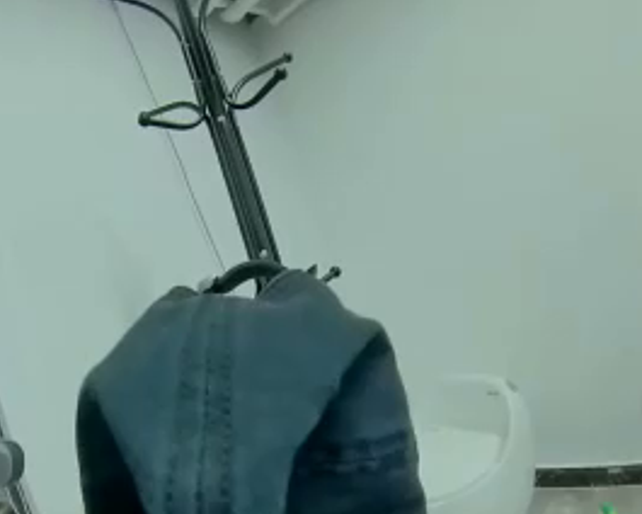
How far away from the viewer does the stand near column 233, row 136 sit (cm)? I'd say 62.2 cm.
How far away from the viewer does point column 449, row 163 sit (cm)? I'd say 159.8 cm.
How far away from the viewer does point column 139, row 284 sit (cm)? I'd say 99.8 cm.
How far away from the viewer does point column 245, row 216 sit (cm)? I'd say 60.5 cm.
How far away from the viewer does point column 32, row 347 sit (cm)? I'd say 69.2 cm.
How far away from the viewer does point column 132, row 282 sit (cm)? I'd say 98.1 cm.
